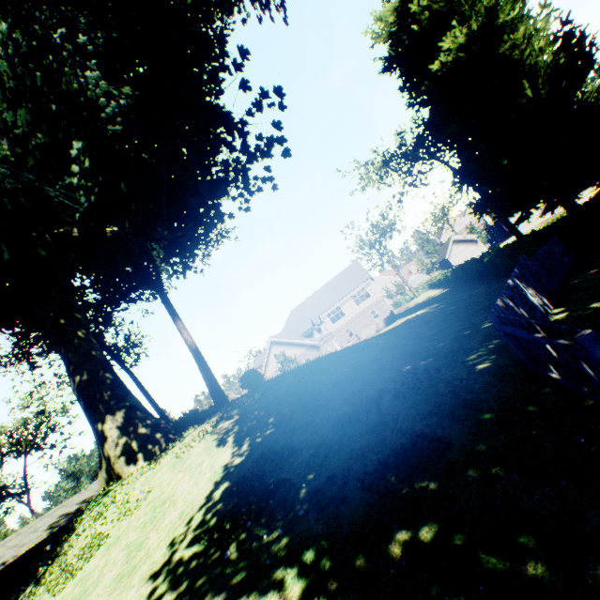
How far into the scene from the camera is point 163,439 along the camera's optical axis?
13799mm

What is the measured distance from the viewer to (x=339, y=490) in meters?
4.63

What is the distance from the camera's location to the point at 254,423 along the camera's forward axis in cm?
1034

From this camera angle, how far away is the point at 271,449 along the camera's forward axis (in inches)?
320

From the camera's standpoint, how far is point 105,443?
13.2m

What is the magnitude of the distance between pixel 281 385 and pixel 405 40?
28.8 metres

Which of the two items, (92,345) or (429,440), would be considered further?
(92,345)

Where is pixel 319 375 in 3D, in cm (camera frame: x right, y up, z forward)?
(80, -299, 1197)

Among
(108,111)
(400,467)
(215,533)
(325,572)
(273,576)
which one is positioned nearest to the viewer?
(325,572)

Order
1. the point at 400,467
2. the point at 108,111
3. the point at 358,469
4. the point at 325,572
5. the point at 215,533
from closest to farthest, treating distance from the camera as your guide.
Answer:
the point at 325,572
the point at 400,467
the point at 358,469
the point at 215,533
the point at 108,111

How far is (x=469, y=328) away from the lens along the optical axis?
999cm

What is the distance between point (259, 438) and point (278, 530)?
15.6 ft

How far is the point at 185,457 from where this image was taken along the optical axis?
34.7 ft

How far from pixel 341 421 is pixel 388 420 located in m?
1.75

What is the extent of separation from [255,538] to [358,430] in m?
2.76

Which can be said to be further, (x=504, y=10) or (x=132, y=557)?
(x=504, y=10)

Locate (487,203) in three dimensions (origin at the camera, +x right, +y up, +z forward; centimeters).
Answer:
(1572, 808, 2513)

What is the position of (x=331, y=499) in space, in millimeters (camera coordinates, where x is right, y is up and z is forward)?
(487, -3009, 4539)

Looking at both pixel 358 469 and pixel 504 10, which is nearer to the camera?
pixel 358 469

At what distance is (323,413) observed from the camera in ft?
28.2

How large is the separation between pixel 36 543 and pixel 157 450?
30.8m

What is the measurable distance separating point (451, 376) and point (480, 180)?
23630mm

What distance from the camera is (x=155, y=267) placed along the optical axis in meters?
17.5
